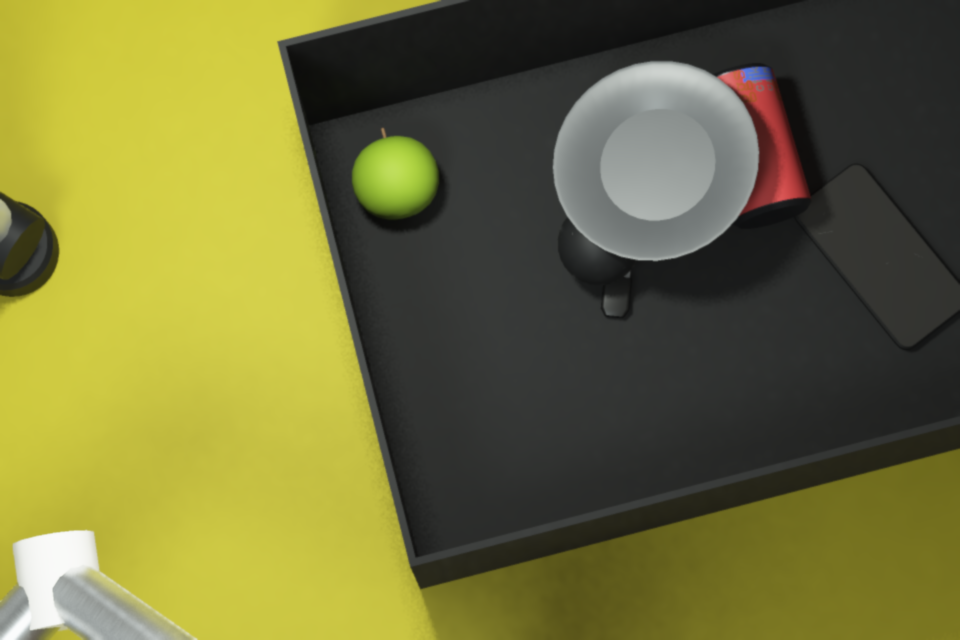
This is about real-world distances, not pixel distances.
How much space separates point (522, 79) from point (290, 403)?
33.2 cm

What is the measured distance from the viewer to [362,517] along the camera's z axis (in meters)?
1.851

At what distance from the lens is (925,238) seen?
6.194 feet

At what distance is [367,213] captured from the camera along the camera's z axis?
189.5cm

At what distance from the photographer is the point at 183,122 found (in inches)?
75.34

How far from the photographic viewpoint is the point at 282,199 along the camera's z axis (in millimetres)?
1901

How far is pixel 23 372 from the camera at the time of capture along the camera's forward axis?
187.5cm

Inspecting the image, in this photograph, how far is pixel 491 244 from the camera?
1.889 metres

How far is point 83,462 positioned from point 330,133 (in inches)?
13.29

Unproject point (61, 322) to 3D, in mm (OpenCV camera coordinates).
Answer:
(-343, 2, 1883)

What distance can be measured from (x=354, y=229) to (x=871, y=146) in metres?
0.433

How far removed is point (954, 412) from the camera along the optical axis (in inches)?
73.26

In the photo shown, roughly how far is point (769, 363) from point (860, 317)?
0.276 feet

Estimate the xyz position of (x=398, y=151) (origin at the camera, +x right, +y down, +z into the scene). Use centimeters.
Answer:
(-6.5, -13.4, 183.5)
